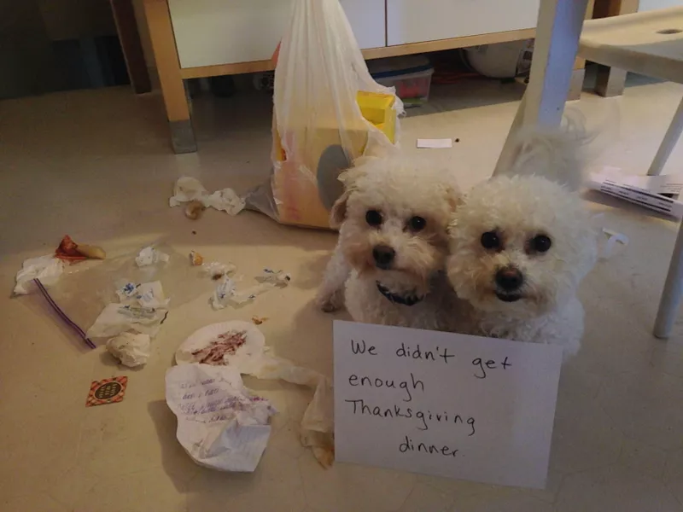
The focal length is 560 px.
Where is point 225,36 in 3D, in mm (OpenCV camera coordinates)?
(-316, -600, 1539)

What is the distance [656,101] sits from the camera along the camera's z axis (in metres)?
1.81

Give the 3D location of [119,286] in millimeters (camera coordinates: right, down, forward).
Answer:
(-431, 59, 1097)

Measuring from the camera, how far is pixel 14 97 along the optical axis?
223 cm

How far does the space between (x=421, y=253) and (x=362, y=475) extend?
295 mm

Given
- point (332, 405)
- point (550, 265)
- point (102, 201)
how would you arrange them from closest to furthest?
point (550, 265)
point (332, 405)
point (102, 201)

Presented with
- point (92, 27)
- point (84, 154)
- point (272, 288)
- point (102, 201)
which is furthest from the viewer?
point (92, 27)

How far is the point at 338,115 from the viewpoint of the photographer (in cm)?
115

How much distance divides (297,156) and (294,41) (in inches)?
9.1

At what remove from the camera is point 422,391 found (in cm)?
70

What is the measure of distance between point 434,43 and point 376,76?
202 mm

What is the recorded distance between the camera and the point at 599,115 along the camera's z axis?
1.69m

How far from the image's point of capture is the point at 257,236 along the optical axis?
4.11 feet

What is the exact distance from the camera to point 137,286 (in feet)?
3.57

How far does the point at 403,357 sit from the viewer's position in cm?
69

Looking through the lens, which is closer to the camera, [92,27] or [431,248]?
[431,248]

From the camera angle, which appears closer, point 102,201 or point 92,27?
point 102,201

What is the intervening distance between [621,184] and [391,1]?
31.9 inches

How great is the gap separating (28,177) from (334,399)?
128 cm

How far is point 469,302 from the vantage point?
74 cm

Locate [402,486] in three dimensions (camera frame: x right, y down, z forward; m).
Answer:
(0.08, 0.29, 0.71)

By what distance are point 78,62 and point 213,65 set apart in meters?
1.52

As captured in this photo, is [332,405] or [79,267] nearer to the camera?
[332,405]
